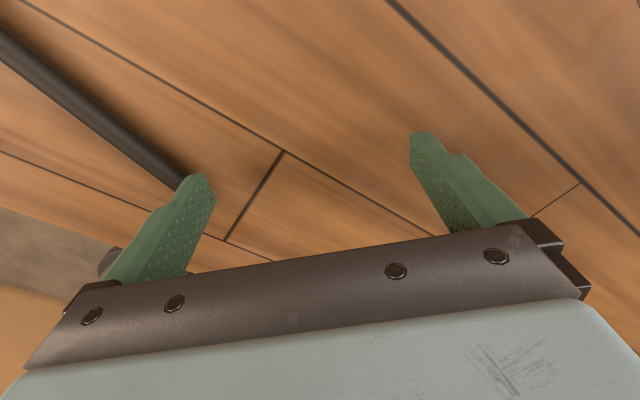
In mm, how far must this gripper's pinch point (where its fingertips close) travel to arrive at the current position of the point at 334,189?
37

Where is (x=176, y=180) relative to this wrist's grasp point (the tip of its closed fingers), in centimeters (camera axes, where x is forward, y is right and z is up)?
(1.2, -7.8, -0.5)

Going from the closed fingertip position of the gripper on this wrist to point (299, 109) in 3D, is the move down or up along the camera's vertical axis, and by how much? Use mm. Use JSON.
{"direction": "up", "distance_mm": 33}

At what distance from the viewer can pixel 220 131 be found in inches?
6.19

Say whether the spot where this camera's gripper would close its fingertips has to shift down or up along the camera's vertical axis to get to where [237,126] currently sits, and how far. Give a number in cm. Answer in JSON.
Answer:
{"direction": "up", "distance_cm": 2.5}

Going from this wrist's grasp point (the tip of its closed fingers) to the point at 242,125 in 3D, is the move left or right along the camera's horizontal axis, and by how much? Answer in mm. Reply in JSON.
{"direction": "left", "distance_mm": 36}

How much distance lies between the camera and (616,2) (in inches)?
4.97

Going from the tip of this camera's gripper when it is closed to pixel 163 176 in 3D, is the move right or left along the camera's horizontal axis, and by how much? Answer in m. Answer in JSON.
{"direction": "left", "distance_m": 0.083}

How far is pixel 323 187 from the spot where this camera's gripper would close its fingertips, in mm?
33

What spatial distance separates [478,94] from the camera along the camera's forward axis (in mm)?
149

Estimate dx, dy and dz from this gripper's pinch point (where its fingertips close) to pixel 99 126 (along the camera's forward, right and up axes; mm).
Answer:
(-11, -105, 21)

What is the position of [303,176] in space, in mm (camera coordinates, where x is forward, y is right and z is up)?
(177, -11, 15)

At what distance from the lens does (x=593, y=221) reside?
0.21 metres

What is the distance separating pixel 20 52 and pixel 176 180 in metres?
0.08

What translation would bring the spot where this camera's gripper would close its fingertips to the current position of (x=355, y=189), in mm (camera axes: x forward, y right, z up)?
(32, 31, -10)

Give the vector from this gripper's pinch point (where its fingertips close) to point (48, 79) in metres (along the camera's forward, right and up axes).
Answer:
(-0.024, -0.118, 0.039)

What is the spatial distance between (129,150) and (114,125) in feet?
0.04

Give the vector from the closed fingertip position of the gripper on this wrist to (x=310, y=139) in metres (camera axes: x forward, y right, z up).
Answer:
(0.010, 0.002, 0.019)

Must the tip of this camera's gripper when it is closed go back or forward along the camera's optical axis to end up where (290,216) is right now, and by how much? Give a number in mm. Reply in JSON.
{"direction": "forward", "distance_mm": 45}
